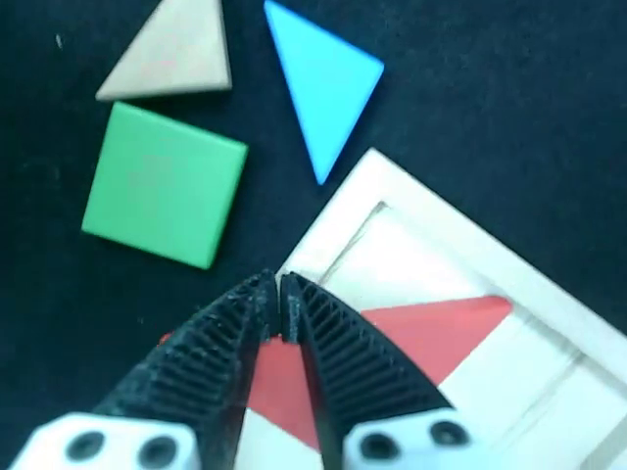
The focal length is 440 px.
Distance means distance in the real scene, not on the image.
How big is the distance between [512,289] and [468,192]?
0.117ft

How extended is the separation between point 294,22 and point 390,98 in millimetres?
38

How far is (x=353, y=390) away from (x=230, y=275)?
0.075 metres

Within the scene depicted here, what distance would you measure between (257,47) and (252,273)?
0.243ft

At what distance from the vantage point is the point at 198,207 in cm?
14.0

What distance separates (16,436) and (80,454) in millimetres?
121

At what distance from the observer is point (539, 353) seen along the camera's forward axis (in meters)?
0.156

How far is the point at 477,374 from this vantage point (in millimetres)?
158

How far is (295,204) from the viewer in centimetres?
15.0

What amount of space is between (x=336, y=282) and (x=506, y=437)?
85 millimetres

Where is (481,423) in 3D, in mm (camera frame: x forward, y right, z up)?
(162, 63, -71)

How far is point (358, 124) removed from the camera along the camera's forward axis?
0.144 meters

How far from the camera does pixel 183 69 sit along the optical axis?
0.136 meters

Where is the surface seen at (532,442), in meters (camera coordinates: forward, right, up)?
(0.162, 0.082, -0.078)

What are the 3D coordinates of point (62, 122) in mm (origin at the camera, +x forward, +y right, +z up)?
(145, -80, 34)

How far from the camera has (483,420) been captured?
161 mm

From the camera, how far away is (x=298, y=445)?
0.163 metres

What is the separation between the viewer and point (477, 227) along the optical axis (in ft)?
0.479
